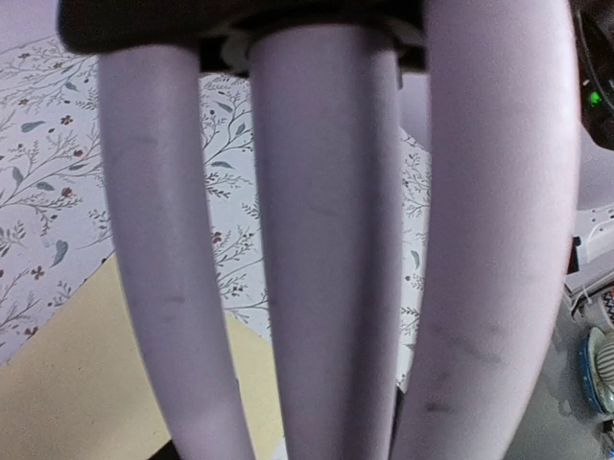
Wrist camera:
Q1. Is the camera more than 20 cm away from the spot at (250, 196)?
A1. Yes.

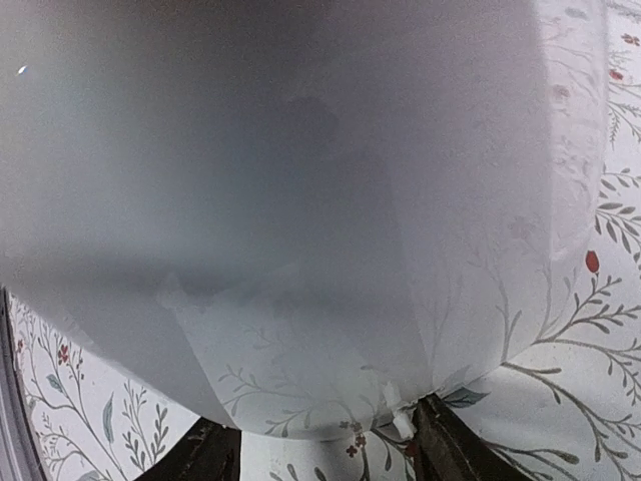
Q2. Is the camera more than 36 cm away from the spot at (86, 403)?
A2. No.

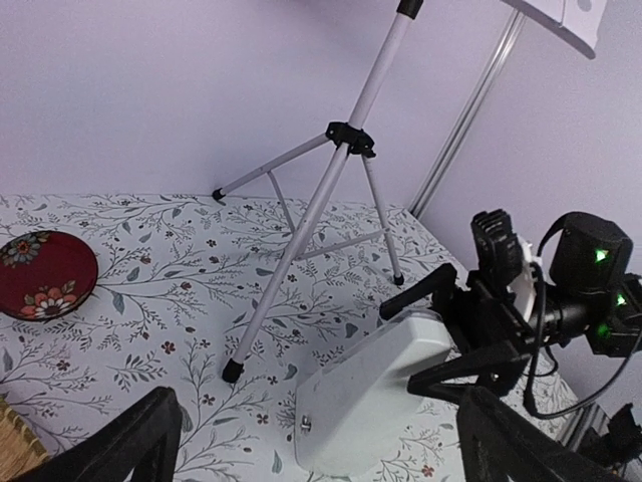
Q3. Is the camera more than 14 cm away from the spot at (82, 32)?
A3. Yes.

